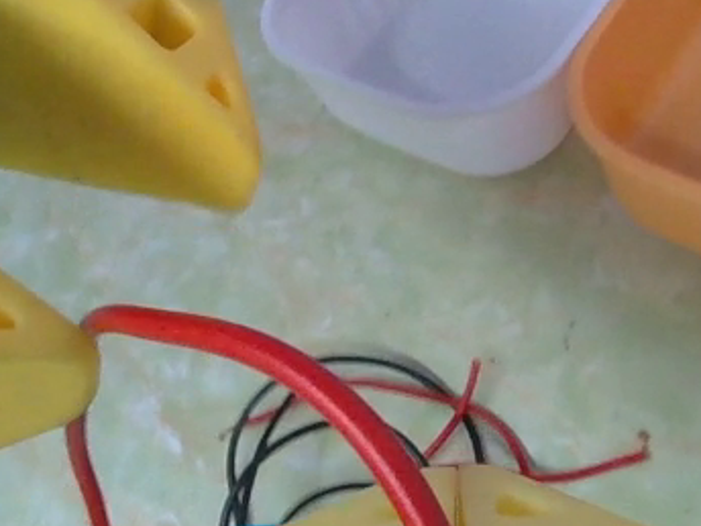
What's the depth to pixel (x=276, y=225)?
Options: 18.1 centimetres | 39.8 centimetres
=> 39.8 centimetres
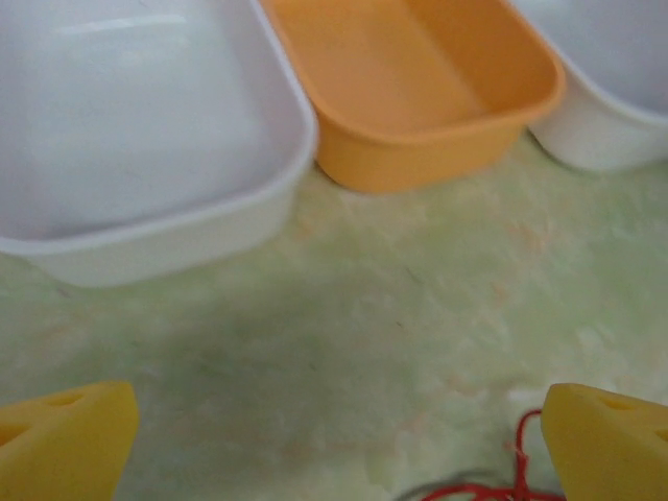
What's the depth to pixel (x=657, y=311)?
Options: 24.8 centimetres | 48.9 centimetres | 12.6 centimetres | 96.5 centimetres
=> 24.8 centimetres
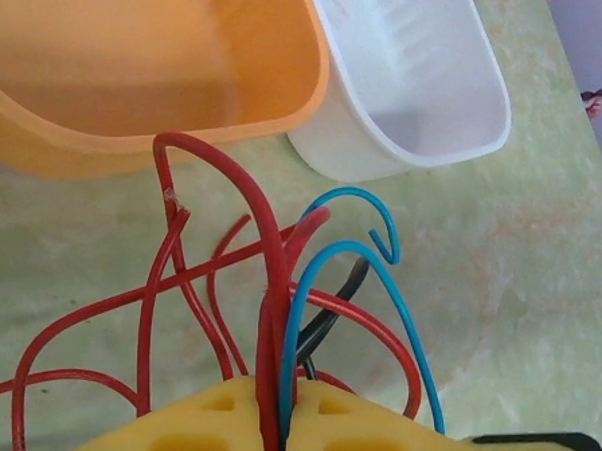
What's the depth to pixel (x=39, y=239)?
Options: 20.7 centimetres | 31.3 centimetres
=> 20.7 centimetres
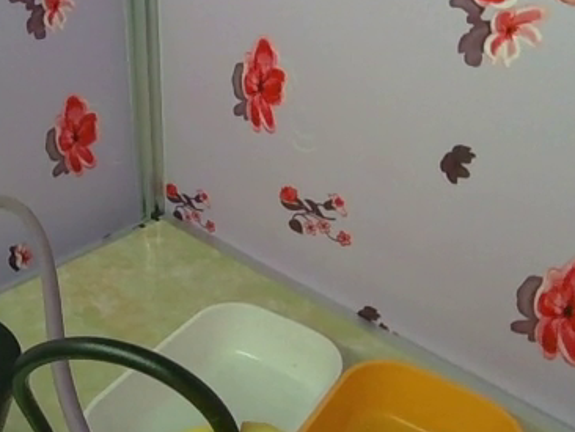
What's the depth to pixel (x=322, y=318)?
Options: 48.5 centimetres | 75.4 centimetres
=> 75.4 centimetres
